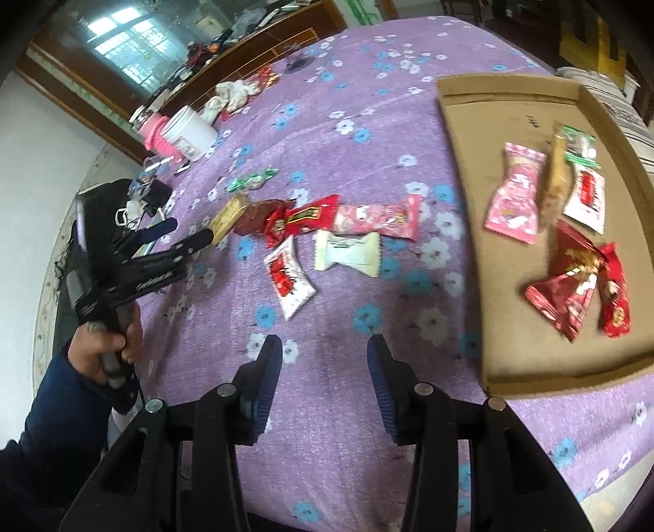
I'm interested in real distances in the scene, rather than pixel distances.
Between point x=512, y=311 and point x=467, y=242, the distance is 65 mm.
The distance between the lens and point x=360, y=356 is 181 mm.
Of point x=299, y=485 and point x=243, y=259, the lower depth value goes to point x=299, y=485.
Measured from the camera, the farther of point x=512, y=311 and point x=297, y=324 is point x=297, y=324.
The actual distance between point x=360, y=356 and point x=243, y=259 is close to 167 mm.
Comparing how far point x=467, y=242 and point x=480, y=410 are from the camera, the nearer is point x=480, y=410.
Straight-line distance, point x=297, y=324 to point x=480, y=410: 169 mm.
